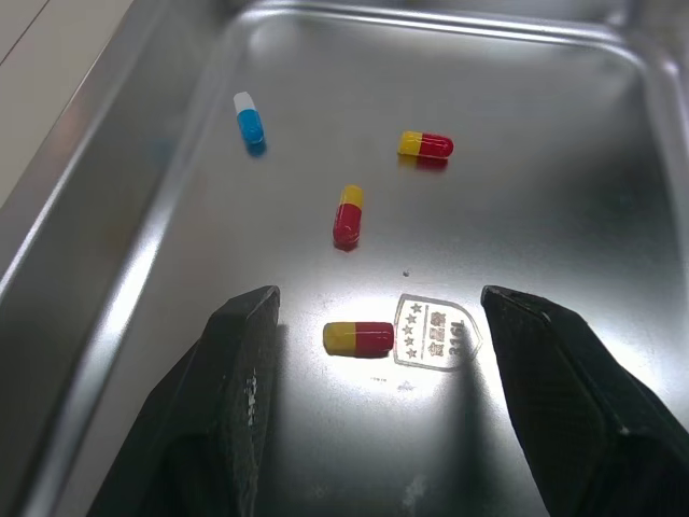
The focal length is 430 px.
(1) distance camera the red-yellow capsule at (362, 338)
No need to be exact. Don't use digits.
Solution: eleven centimetres
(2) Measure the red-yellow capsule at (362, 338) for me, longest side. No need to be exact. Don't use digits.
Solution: two centimetres
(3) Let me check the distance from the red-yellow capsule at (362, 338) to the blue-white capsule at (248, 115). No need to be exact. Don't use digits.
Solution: eight centimetres
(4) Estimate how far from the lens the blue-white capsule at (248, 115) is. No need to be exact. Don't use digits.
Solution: fourteen centimetres
